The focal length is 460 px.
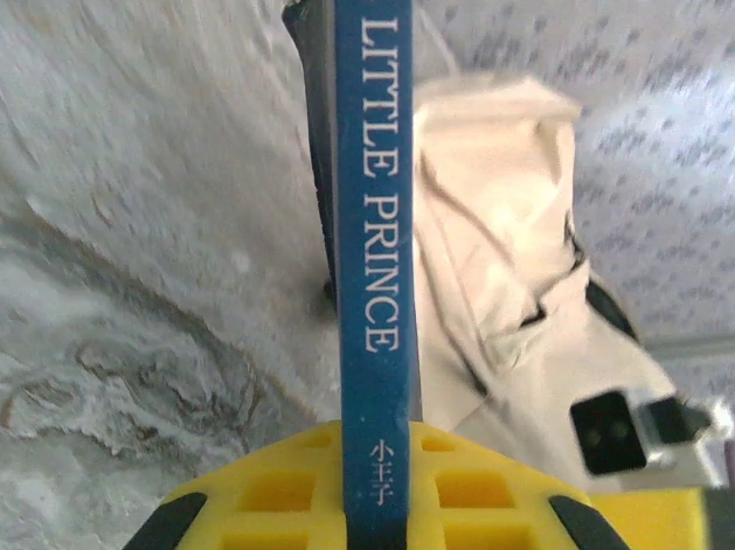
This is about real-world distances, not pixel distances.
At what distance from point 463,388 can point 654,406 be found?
3.83 inches

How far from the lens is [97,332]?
0.167 meters

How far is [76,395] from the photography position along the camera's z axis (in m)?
0.157

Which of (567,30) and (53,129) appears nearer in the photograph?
(53,129)

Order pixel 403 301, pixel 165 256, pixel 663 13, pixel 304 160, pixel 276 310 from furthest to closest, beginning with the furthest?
pixel 663 13
pixel 304 160
pixel 276 310
pixel 165 256
pixel 403 301

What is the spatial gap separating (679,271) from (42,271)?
0.781 metres

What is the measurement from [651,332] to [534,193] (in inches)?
23.97

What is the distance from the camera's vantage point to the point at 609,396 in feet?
0.801

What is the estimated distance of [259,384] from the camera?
0.212m

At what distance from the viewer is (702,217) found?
0.586 m

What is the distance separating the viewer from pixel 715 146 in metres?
0.502

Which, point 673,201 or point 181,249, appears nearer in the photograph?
point 181,249

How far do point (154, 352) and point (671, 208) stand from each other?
63.5cm

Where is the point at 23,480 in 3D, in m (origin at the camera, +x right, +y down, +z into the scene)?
(-0.107, 0.064, 0.142)

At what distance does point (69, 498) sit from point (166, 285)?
8.1 cm

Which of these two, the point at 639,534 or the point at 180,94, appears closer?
the point at 639,534

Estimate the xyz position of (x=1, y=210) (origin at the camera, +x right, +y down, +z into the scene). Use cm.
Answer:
(-12.3, -2.2, 15.4)

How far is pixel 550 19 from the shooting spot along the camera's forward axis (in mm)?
429

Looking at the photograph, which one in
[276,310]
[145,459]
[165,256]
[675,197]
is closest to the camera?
[145,459]

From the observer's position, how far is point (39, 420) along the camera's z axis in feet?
0.486

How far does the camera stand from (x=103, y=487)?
0.157 metres

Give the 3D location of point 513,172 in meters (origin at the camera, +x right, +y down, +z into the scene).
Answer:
(0.118, -0.083, 0.370)

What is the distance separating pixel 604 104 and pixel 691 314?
18.49 inches
